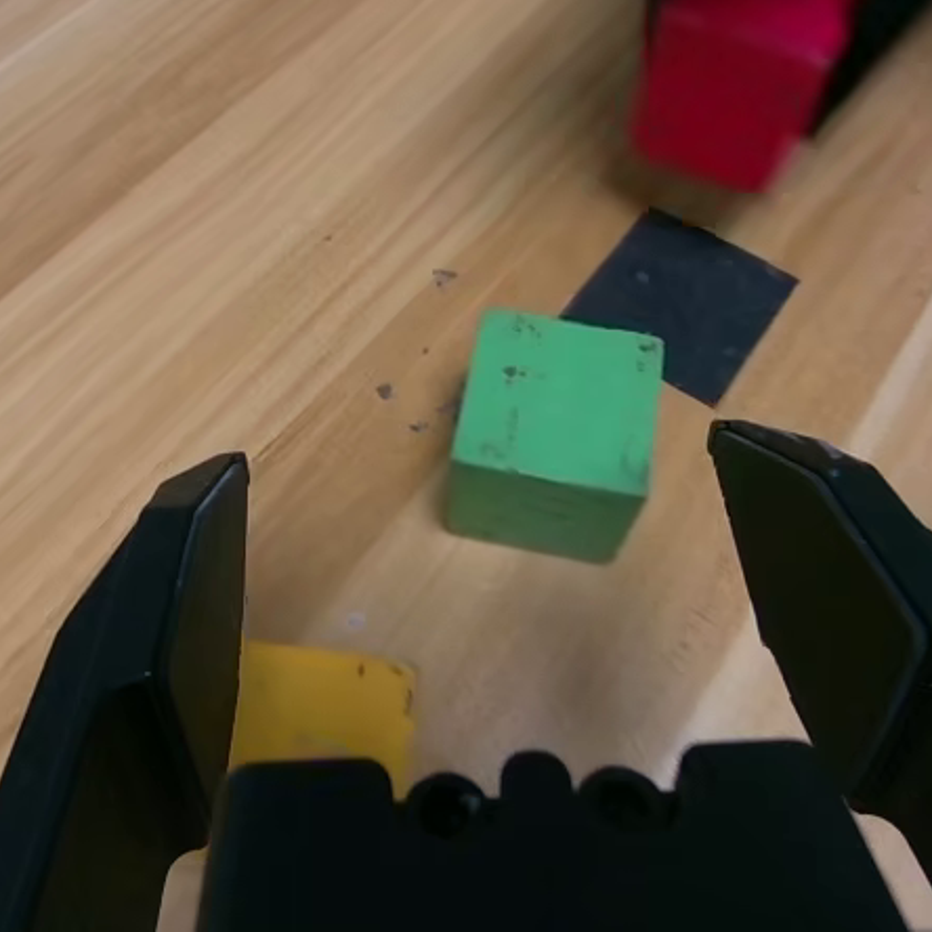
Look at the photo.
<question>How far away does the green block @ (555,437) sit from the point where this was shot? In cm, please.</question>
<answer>16.8</answer>
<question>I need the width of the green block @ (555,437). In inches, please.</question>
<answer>1.5</answer>
